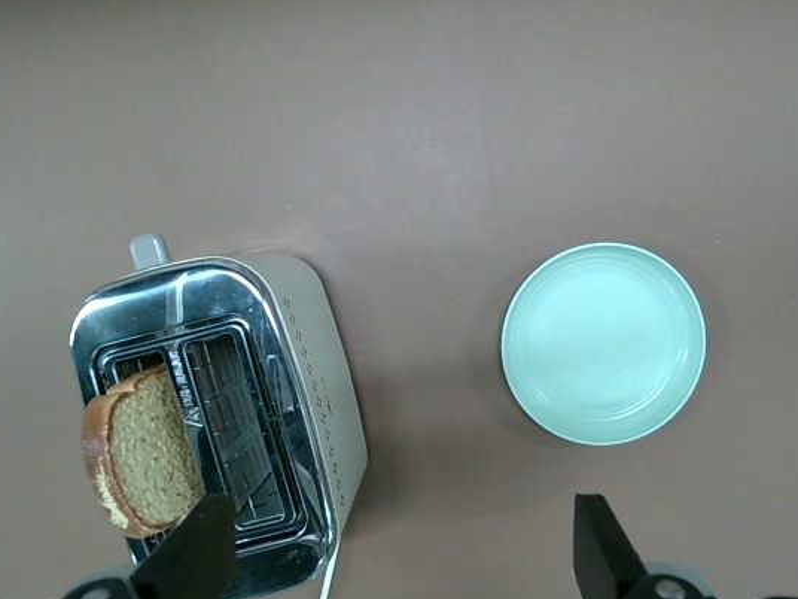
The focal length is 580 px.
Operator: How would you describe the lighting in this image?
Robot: The lighting is soft and somewhat dim, with faint shadows and some reflections on shiny surfaces.
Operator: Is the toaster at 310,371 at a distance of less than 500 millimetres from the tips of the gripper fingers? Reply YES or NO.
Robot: YES
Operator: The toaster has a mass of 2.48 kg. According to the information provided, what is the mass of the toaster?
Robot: The mass of the toaster is 2.48 kg.
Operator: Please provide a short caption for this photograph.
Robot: Bread in a toaster beside an empty plate
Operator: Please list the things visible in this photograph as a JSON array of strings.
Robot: ["toaster", "slice of bread", "plate", "gripper fingers", "flat brownish-grey surface"]
